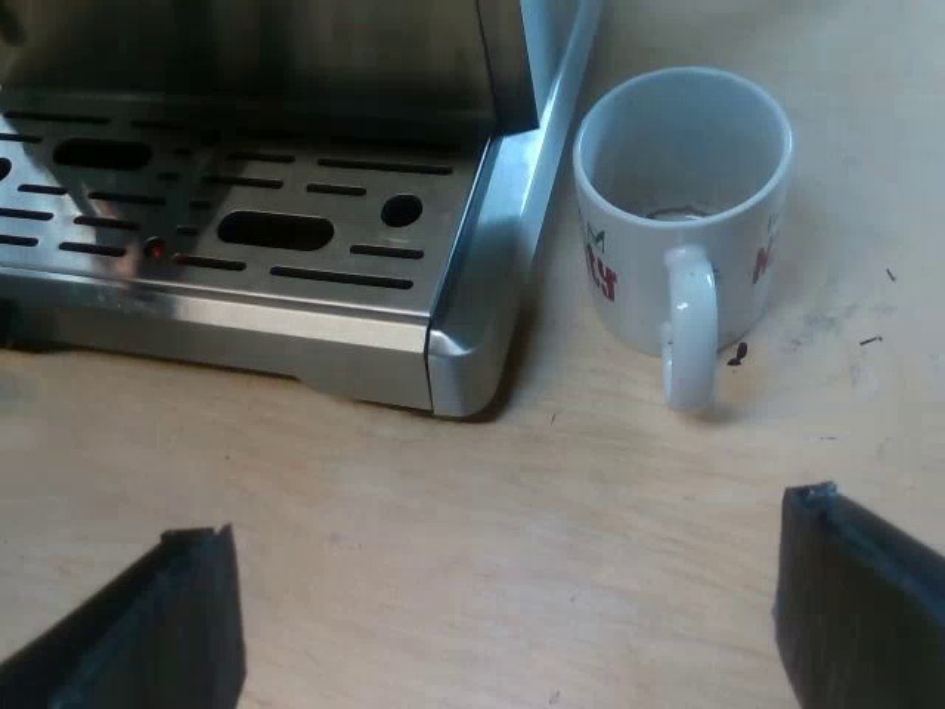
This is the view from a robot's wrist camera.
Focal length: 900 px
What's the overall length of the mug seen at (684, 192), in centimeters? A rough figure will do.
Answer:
12 cm.
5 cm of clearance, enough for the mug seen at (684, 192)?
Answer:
No.
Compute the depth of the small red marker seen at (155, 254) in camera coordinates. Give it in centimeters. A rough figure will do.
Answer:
42 cm.
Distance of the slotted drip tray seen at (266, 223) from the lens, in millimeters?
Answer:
418 mm.
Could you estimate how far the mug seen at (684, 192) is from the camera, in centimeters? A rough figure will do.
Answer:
42 cm.
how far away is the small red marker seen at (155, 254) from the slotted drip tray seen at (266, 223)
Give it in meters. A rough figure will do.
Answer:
0.05 m.
